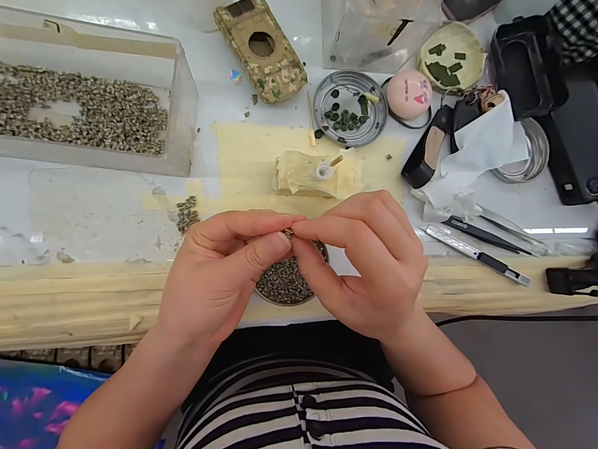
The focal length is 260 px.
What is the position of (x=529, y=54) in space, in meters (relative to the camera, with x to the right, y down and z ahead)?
(0.265, -0.196, 0.300)

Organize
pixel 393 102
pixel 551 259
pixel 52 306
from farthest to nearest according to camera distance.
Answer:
pixel 551 259
pixel 393 102
pixel 52 306

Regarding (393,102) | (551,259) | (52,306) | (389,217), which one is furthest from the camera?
(551,259)

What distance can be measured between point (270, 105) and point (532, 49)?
0.306 metres

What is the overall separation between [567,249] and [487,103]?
0.209 meters

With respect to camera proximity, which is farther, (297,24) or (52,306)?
(297,24)

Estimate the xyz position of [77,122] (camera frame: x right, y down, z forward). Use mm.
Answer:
(-197, -90, 232)

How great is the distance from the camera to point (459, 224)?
11.41 inches

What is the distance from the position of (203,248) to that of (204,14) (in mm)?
219

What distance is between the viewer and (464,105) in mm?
283

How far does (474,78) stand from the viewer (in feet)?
0.983

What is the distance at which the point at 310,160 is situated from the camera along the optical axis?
0.239 m

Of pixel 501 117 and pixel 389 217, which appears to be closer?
pixel 389 217

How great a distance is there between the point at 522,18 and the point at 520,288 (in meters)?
0.300

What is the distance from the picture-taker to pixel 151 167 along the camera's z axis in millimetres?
248

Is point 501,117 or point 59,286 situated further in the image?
point 501,117

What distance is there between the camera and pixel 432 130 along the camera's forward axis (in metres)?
0.288

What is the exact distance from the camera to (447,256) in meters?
0.291

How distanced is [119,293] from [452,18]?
455 millimetres

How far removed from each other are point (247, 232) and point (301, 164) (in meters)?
0.095

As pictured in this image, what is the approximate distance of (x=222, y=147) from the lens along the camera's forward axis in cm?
25.9

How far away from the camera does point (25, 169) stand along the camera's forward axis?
0.231m

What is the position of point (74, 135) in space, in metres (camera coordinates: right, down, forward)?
(-0.197, -0.077, 0.228)
